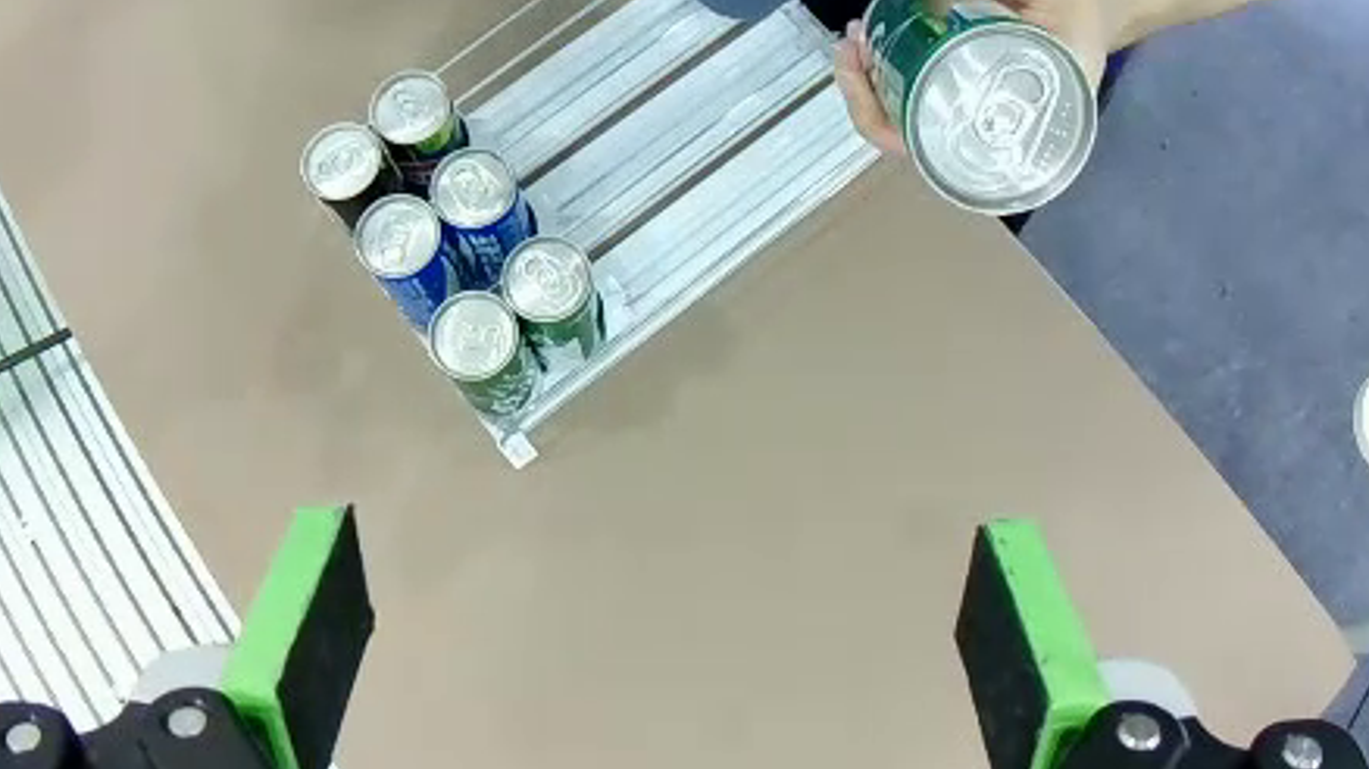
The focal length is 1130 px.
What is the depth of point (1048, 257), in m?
1.738
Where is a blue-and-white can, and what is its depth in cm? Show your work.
Location: (476, 198)
Opposite edges: (451, 230), (525, 198)
Span in pixels = sqrt((525 - 451)^2 + (230 - 198)^2) = 81 px
Actual span: about 4.8 cm
Distance from the camera = focal length * actual span / span in pixels = 1130 * 4.8 / 81 = 67.0 cm
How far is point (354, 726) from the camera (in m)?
0.684
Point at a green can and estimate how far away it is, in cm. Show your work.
Location: (482, 354)
Opposite edges: (454, 380), (518, 324)
Span in pixels = sqrt((518 - 454)^2 + (380 - 324)^2) = 85 px
Actual span: about 4.8 cm
Distance from the camera = focal length * actual span / span in pixels = 1130 * 4.8 / 85 = 63.8 cm
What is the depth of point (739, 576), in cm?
71.2
